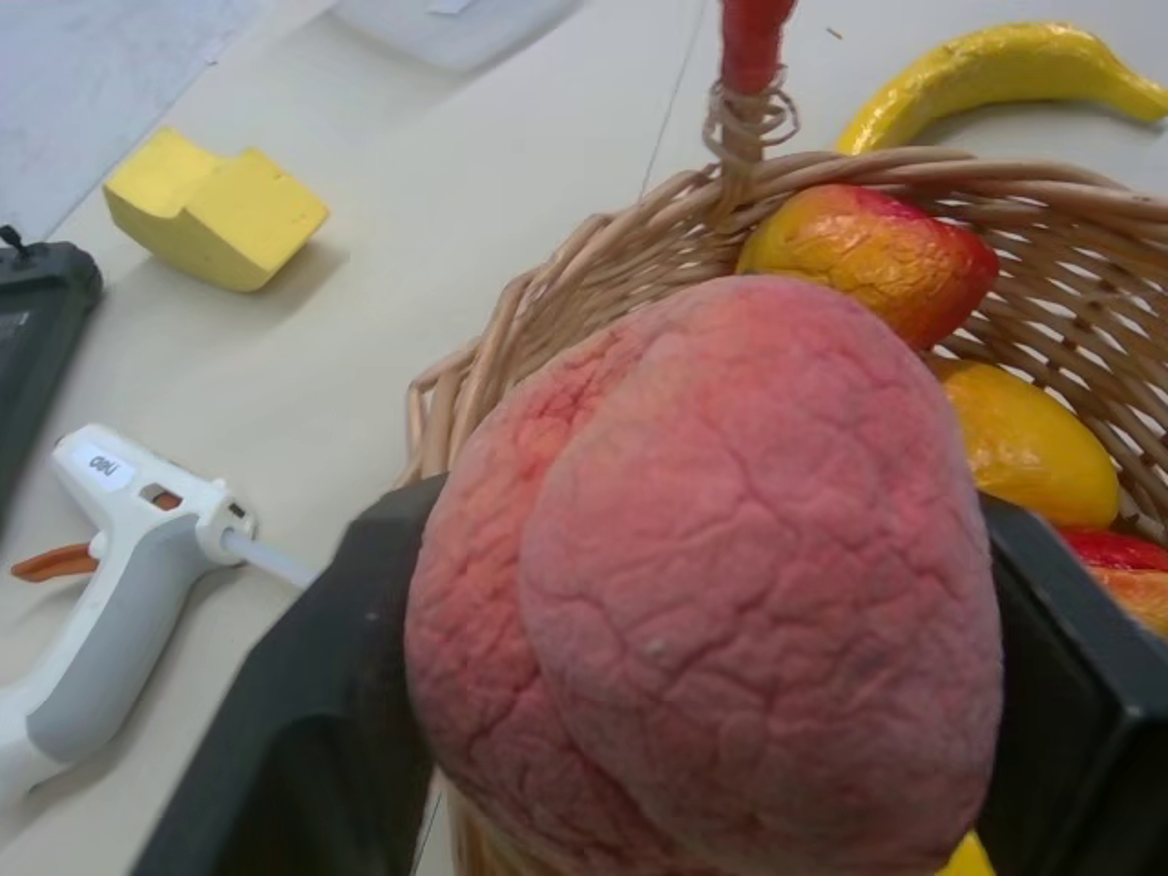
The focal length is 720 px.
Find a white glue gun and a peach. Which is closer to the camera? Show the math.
White glue gun: pixel (110, 583), depth ≈ 22.9 cm
Peach: pixel (710, 583), depth ≈ 5.4 cm
Comparison: 5.4 < 22.9
Closer to the camera: peach
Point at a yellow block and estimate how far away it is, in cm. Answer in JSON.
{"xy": [214, 210], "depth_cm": 31.7}
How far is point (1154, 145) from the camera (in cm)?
29.2
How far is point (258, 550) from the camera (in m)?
0.246
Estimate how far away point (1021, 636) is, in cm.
6.5
